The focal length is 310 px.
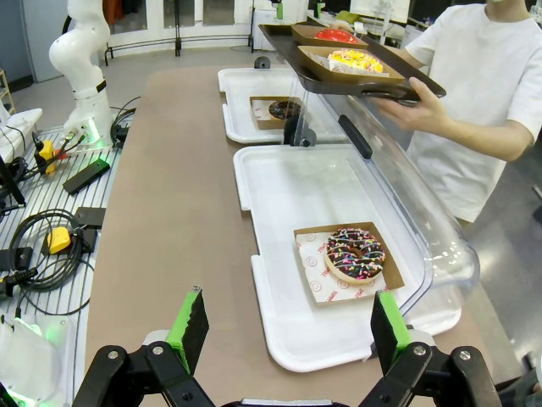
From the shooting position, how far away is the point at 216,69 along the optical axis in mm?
1024

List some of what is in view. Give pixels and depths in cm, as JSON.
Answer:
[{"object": "chocolate donut", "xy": [281, 109], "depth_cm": 76.5}, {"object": "person", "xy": [483, 76], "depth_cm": 54.0}]

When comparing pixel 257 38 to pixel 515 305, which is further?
pixel 257 38

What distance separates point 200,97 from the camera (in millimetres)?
858

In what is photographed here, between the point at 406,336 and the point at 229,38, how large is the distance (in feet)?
15.247

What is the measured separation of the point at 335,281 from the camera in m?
0.442

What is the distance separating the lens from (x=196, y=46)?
399.2 cm

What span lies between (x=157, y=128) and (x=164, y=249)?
0.390 metres

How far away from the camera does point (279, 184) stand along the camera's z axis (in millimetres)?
588

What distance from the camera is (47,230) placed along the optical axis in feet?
2.093

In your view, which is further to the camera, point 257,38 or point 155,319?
point 257,38

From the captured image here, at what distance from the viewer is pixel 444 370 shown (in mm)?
80

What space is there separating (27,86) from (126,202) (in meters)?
4.775

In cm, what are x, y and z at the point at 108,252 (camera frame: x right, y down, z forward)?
(-27.0, 6.9, 45.8)

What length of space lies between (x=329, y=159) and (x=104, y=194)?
0.593 m

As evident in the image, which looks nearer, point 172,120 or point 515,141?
point 515,141

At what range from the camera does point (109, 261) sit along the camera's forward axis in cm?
44.5

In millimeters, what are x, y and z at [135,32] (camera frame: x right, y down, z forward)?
(-2015, -2619, 3691)
